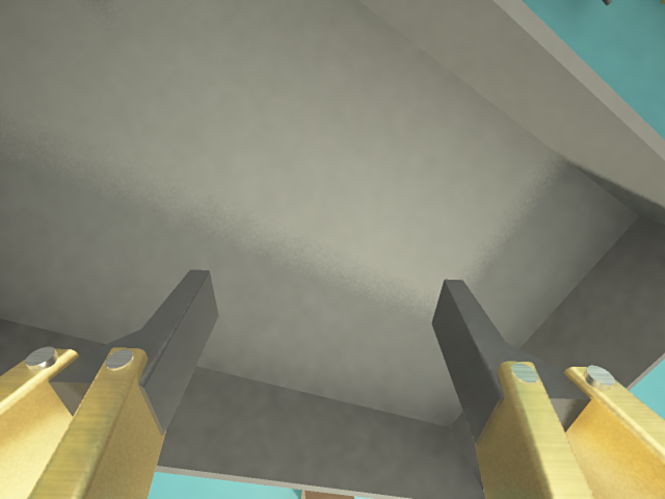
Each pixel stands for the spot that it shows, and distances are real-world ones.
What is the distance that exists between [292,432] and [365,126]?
146 millimetres

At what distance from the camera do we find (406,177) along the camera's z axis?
0.446 feet

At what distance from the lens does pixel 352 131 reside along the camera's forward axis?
12.4 centimetres

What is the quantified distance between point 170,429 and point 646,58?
25.3 centimetres

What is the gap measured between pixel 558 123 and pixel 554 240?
0.248ft

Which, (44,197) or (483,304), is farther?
(483,304)

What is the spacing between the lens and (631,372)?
0.146 metres

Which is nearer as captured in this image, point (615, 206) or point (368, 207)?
point (368, 207)

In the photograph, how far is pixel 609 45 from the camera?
130 millimetres

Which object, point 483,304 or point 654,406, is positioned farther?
point 654,406

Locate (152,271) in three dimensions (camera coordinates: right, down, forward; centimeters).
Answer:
(-7.7, 1.0, 13.5)

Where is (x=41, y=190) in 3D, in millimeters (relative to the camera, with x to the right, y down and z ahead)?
(-106, -21, 114)

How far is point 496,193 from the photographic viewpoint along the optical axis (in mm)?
147

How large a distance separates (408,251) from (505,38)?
90 millimetres

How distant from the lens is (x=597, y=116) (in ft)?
0.304

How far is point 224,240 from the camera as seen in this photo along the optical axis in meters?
0.134

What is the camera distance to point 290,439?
0.151m

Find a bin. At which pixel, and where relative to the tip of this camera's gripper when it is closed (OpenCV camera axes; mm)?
(323,216), offset (-2, -29, 41)
